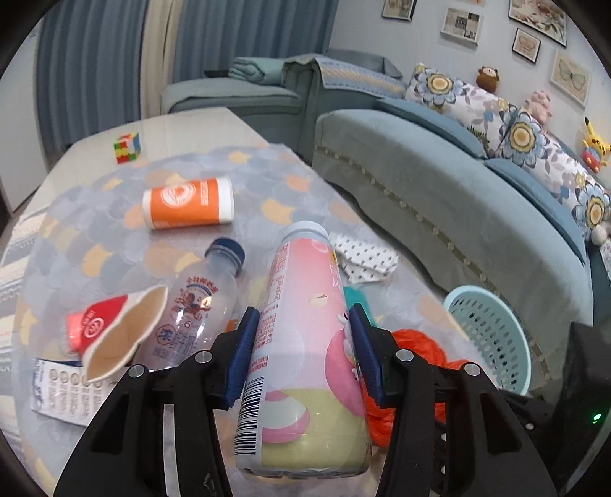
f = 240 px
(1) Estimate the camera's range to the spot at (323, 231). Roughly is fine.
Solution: From the viewpoint of this photo, the spot at (323, 231) is 18 centimeters away.
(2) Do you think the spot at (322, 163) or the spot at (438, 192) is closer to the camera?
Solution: Of the spot at (322, 163) and the spot at (438, 192), the one in front from the camera's view is the spot at (438, 192).
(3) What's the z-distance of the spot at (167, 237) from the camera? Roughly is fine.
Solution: The spot at (167, 237) lies at roughly 26 centimeters from the camera.
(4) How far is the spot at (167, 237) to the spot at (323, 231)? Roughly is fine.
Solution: Taking depth into account, the spot at (167, 237) and the spot at (323, 231) are 20 centimeters apart.
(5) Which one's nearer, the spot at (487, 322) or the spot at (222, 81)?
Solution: Of the spot at (487, 322) and the spot at (222, 81), the lower depth value goes to the spot at (487, 322).
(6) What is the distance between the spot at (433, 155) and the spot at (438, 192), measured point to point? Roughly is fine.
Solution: The Euclidean distance from the spot at (433, 155) to the spot at (438, 192) measures 14 centimeters.
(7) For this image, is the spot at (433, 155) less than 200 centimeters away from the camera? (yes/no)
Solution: Yes
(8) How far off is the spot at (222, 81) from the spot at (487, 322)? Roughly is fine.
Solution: Measured in 3D, the distance from the spot at (487, 322) to the spot at (222, 81) is 175 centimeters.
